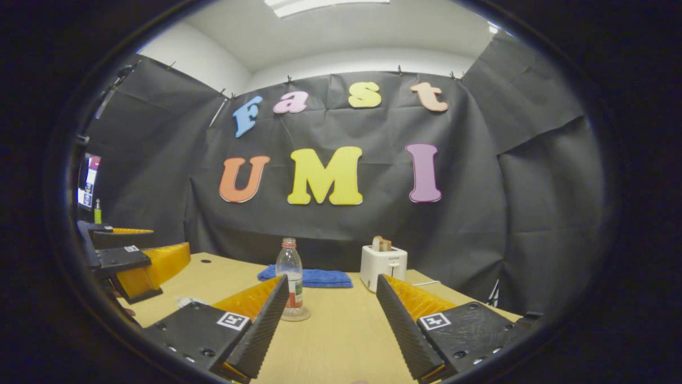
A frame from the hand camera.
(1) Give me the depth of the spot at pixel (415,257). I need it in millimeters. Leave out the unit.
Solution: 667
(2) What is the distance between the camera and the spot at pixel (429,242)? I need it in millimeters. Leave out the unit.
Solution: 652
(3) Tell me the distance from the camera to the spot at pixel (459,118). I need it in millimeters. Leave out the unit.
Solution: 783
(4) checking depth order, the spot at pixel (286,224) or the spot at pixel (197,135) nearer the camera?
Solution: spot at pixel (286,224)
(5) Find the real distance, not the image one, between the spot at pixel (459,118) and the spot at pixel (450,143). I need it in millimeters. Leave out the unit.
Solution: 243
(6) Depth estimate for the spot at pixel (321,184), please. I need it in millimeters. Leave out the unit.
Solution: 796
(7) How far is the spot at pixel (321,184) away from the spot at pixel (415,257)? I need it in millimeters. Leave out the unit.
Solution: 545
